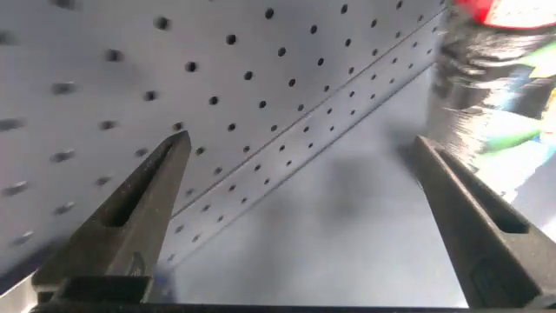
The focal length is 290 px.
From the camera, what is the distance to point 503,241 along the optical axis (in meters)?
0.07

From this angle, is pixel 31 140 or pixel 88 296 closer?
pixel 88 296

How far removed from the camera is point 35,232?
0.15m

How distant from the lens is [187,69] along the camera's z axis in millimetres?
142

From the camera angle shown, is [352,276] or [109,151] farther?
[352,276]

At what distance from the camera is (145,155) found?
15.9cm

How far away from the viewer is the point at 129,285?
63mm

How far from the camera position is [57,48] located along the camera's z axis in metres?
0.11

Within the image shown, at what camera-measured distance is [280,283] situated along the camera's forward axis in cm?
21.7

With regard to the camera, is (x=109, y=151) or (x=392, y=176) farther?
(x=392, y=176)

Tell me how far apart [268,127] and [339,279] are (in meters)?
0.12

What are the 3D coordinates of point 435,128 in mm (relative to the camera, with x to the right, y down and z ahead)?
(88, -18, 159)

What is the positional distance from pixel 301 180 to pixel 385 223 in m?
0.08

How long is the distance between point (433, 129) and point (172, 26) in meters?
0.15

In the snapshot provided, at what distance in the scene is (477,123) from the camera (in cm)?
13.4

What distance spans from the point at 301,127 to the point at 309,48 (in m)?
0.06

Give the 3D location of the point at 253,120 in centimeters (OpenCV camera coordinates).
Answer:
(-1.6, -2.7, 19.1)
